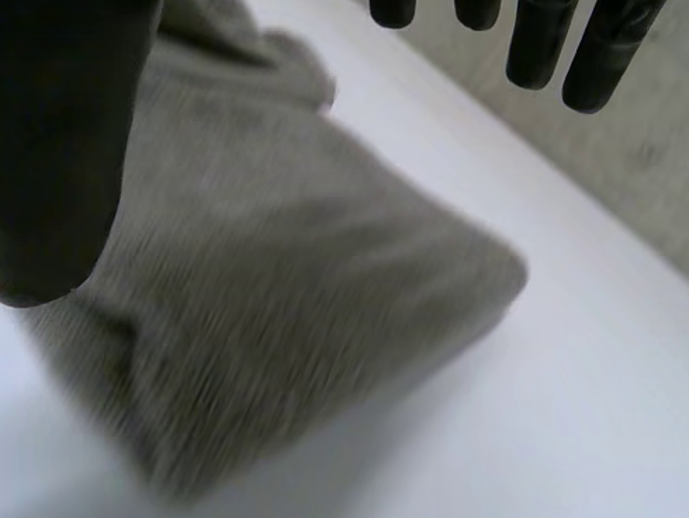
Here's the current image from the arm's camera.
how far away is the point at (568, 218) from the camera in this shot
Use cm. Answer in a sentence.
The point at (568, 218) lies at roughly 53.0 centimetres from the camera.
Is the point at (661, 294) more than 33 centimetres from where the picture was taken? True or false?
True
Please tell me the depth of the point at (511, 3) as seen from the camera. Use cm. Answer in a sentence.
The camera depth at the point at (511, 3) is 61.8 centimetres.
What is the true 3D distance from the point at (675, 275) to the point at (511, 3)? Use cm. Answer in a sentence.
The estimated distance from the point at (511, 3) to the point at (675, 275) is 35.2 centimetres.
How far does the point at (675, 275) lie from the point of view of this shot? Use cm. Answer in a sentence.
The range from the camera to the point at (675, 275) is 55.5 centimetres.
